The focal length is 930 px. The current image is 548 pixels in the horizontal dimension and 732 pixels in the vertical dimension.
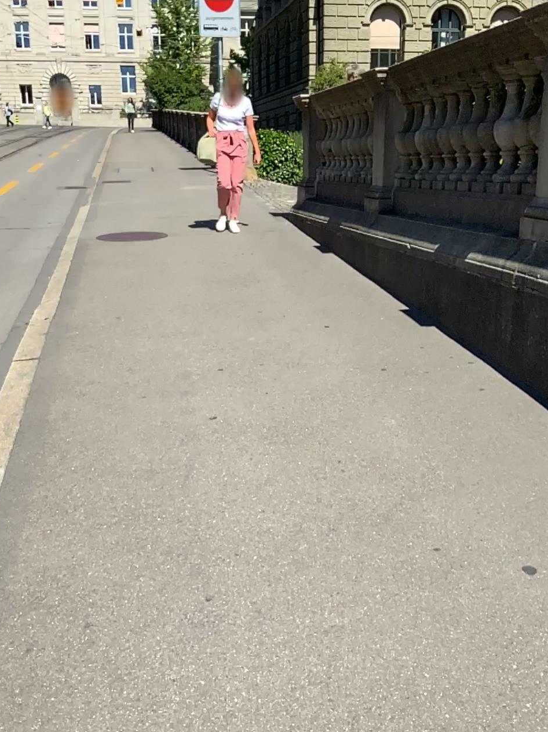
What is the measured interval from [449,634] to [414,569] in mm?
357

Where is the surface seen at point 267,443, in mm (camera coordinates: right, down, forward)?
(-28, 312, 3728)

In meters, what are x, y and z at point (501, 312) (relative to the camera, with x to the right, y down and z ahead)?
(1.16, -0.27, 4.72)

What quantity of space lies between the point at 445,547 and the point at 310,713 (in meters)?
0.90

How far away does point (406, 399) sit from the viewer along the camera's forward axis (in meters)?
4.18

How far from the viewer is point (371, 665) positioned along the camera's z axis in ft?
7.45

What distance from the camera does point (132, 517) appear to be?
3.14 meters

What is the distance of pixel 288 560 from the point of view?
2805mm

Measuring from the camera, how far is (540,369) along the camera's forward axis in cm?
424

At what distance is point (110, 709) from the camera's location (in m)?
2.15

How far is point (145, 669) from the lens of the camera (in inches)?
90.2

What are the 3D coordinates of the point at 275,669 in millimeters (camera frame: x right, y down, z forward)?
(4, 750, 2268)

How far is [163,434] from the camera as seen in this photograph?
12.6 feet

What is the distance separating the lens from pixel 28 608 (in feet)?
8.52
